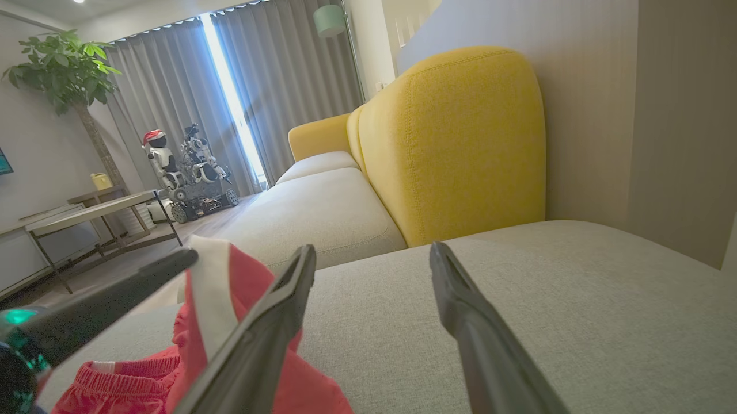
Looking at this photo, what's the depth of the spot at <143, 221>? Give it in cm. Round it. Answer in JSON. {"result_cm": 288}
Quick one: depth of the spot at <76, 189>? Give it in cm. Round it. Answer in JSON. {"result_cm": 260}
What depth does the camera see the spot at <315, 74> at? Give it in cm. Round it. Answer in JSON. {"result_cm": 339}
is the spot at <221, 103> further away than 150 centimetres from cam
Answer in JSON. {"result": true}
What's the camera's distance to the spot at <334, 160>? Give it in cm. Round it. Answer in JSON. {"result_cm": 206}
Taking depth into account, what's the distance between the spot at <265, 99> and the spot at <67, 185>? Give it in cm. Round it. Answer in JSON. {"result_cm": 214}
